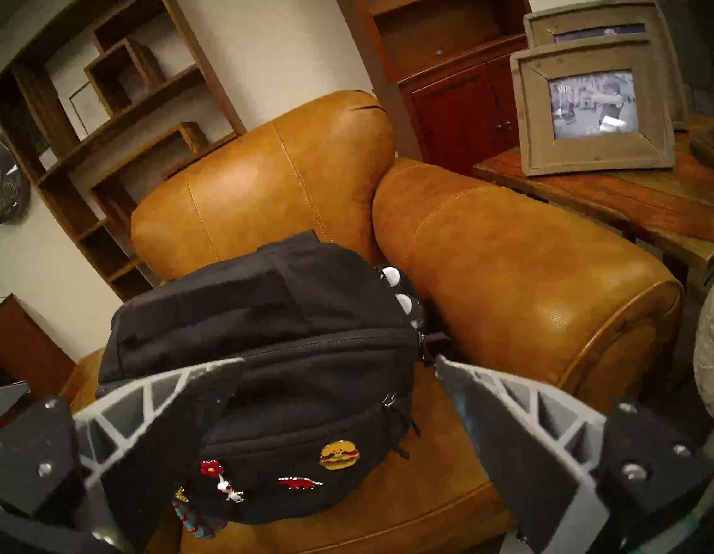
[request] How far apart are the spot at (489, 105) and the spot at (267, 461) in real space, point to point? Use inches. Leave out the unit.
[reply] 67.8
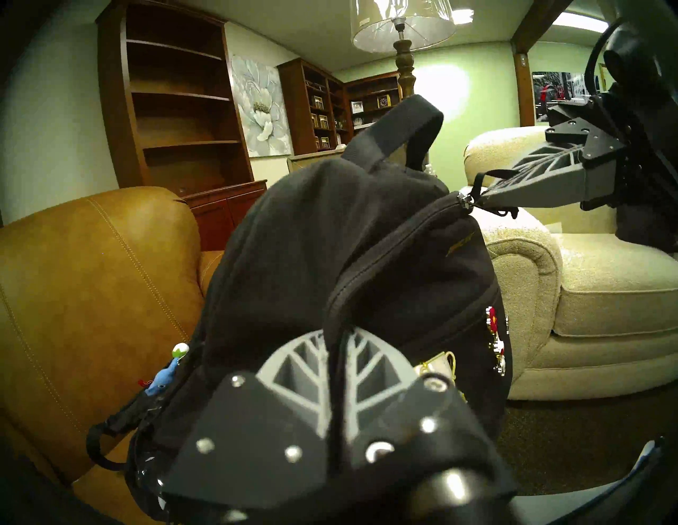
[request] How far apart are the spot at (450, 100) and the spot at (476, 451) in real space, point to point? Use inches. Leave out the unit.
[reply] 194.0
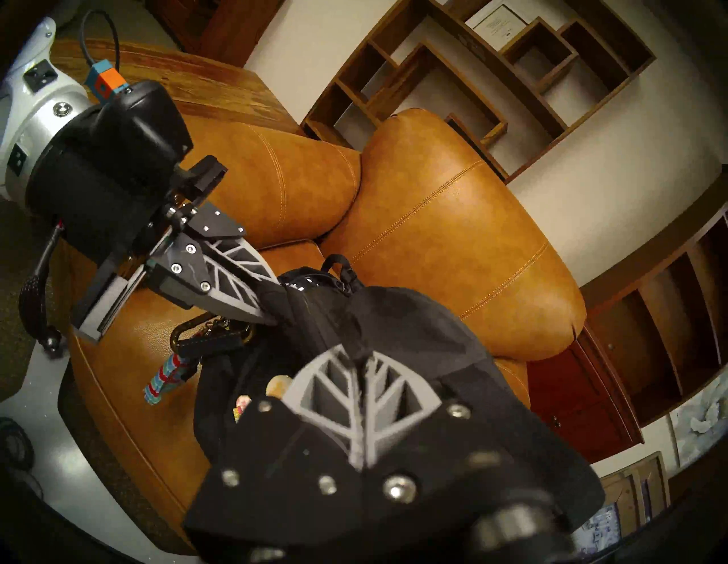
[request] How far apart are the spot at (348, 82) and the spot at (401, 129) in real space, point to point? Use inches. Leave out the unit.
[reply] 45.6
